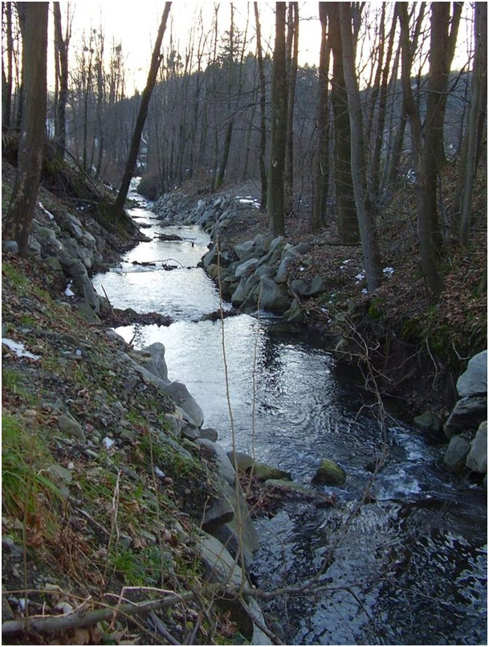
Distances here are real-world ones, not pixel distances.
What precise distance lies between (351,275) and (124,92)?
126 ft

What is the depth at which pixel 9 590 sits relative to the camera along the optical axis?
2.24 meters

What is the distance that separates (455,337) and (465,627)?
4231 mm

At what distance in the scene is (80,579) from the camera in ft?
8.44

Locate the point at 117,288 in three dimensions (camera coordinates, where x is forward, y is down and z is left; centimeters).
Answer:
(1344, -87, 311)

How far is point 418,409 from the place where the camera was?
785 centimetres

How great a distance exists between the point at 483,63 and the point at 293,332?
5.76 meters

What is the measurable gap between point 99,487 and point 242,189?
27.3 meters

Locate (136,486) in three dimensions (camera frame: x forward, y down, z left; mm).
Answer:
(3699, 1101, 726)

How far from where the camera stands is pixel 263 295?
513 inches

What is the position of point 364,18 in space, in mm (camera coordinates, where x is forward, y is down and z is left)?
(15734, -8739, -3436)

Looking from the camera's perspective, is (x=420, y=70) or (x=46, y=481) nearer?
(x=46, y=481)

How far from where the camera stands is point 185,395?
6.29m

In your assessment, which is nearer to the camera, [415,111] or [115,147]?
[415,111]

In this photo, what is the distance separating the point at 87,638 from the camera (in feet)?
7.45

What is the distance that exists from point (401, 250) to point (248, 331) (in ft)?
11.8

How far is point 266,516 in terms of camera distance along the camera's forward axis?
5332mm

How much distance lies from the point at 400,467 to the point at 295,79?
14826 mm

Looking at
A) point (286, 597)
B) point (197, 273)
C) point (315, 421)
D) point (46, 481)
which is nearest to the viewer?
point (46, 481)

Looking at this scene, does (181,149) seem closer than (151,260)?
No

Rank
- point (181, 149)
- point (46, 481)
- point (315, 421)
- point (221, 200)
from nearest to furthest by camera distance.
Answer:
point (46, 481), point (315, 421), point (221, 200), point (181, 149)

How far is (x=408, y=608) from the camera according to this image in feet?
13.9

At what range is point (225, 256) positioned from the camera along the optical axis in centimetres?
1755
